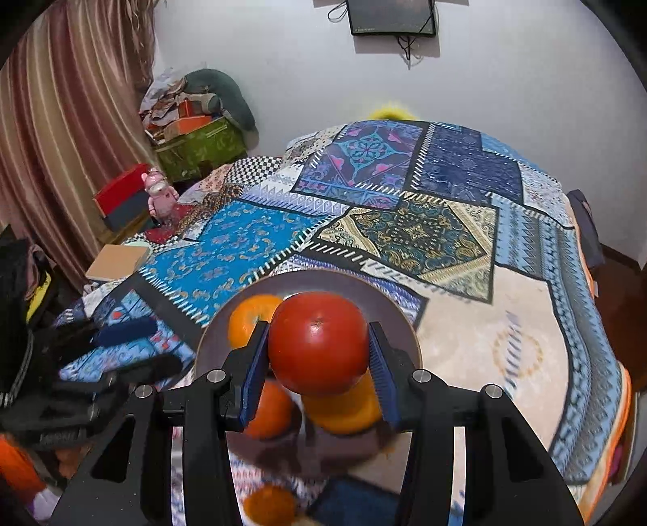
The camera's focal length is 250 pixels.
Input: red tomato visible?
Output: yep
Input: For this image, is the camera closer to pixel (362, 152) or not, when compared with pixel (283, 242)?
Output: nope
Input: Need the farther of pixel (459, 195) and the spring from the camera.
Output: I can't find the spring in this picture.
